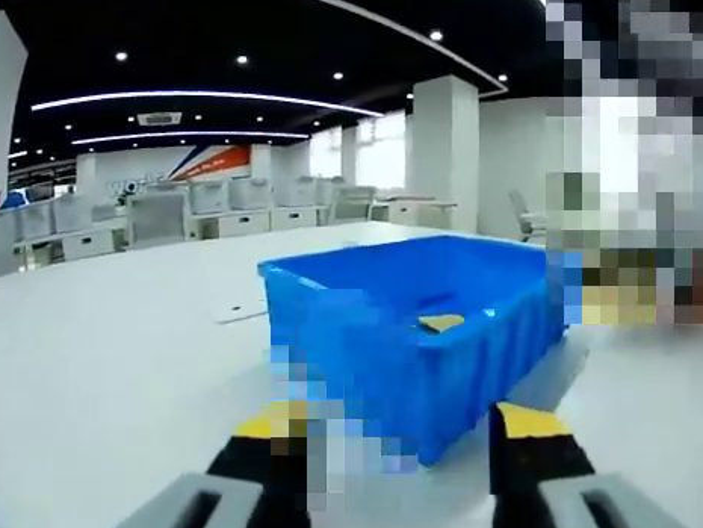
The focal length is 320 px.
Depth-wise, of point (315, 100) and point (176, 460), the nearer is point (176, 460).
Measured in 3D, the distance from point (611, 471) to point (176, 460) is 0.22m.
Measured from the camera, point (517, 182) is 4.36m away.
